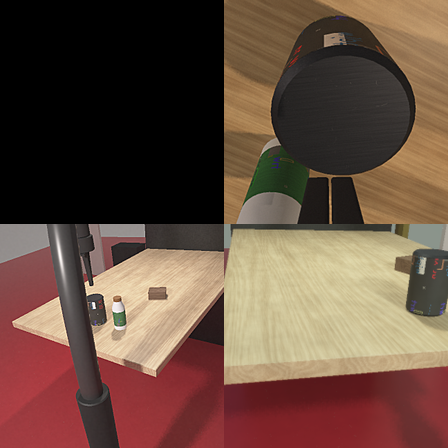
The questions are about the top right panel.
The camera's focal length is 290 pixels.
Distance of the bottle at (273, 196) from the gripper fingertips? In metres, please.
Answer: The fingertips are 0.117 m from the bottle at (273, 196).
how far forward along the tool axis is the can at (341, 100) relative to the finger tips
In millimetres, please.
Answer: Around 50 mm to go.
